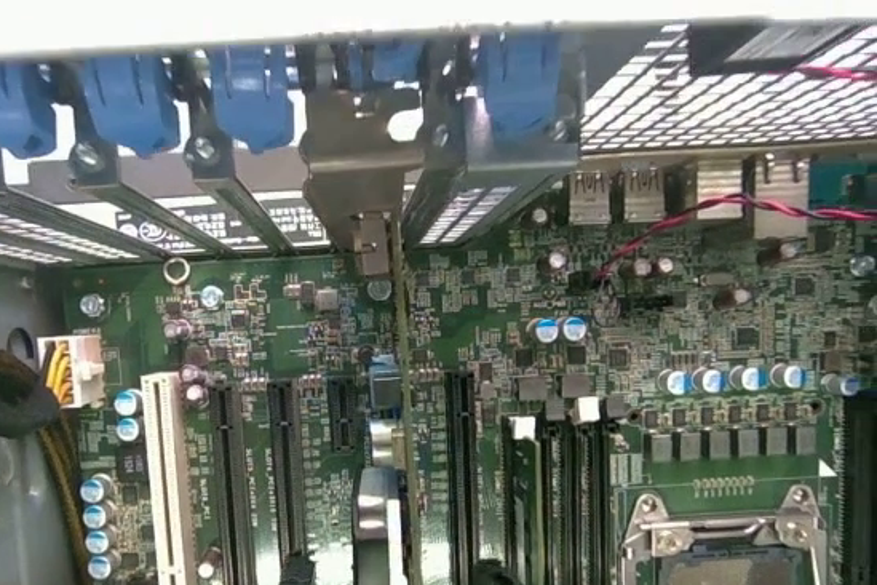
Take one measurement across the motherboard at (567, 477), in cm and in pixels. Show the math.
Physical span ≈ 27.1 cm
Endpoints: (87, 525), (840, 450)
Span in pixels = sqrt((840 - 87)^2 + (525 - 450)^2) = 757 px
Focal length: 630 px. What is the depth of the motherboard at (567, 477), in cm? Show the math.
Distance = focal length * physical span / span in pixels = 630 * 27.1 / 757 = 22.6 cm
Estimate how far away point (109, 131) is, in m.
0.098
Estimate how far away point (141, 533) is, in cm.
22.5
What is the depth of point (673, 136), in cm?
16.9
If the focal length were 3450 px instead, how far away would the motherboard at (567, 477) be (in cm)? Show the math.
Distance = focal length * physical span / span in pixels = 3450 * 27.1 / 757 = 123.5 cm
